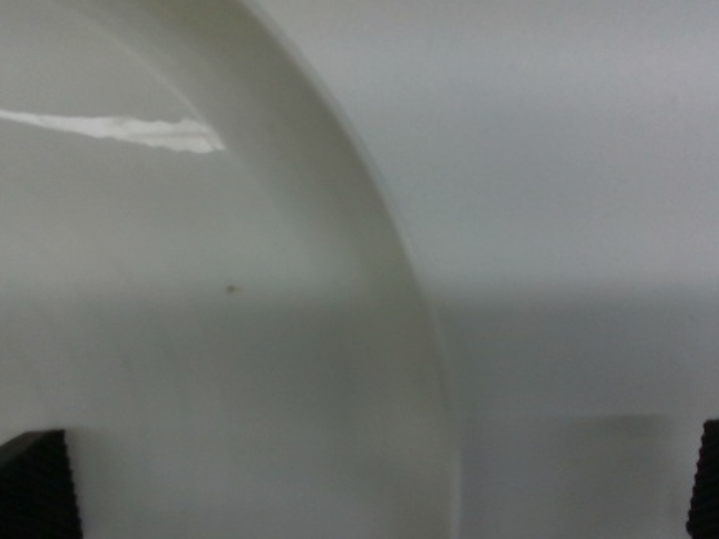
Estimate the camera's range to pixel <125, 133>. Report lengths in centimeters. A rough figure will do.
12 cm
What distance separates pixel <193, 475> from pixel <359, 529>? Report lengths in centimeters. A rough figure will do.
3 cm
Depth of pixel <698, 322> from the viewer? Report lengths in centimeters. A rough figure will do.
12 cm
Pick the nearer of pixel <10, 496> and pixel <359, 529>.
pixel <10, 496>
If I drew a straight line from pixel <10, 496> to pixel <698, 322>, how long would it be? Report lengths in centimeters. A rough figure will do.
11 cm
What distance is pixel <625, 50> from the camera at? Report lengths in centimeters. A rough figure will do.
12 cm
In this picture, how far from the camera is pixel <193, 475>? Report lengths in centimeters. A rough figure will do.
12 cm
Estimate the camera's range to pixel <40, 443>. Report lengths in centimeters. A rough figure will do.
10 cm
